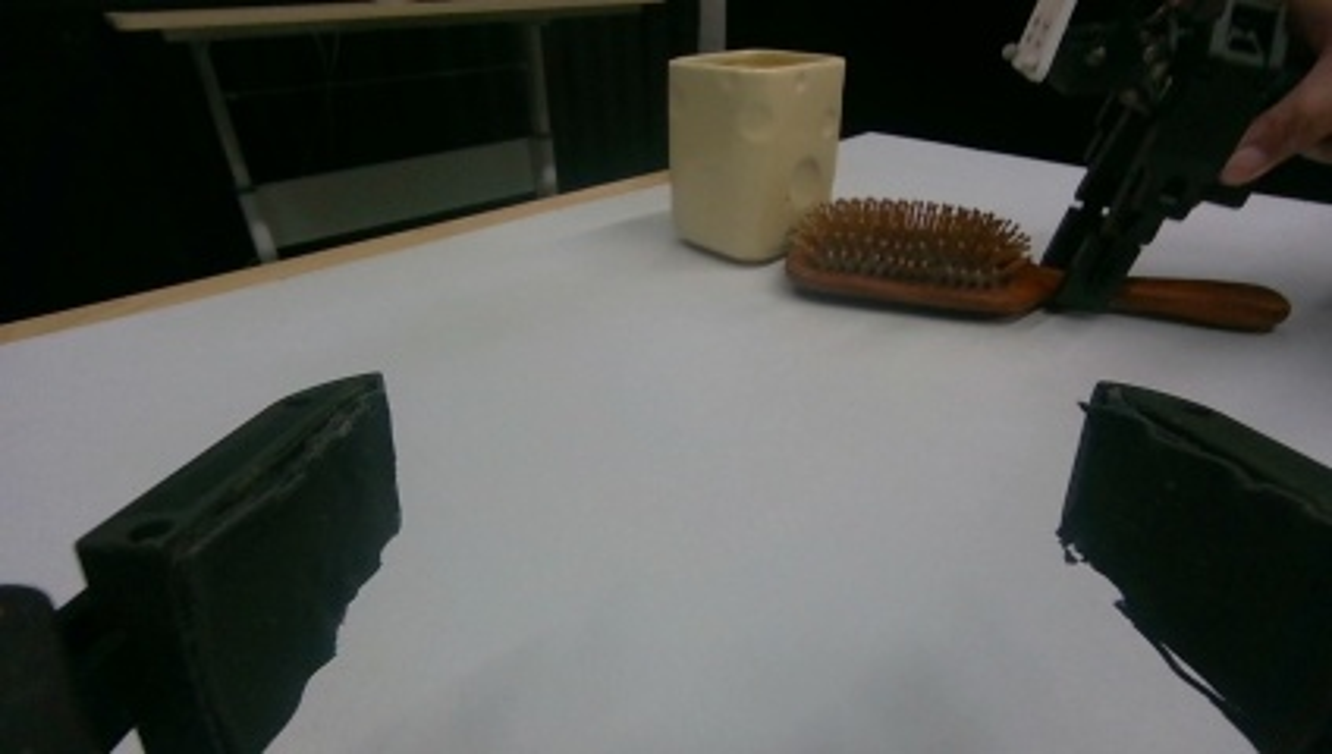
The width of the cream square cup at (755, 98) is ten centimetres.
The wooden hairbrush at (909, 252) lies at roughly thirty-four centimetres from the camera.
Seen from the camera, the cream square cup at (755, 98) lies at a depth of thirty-six centimetres.
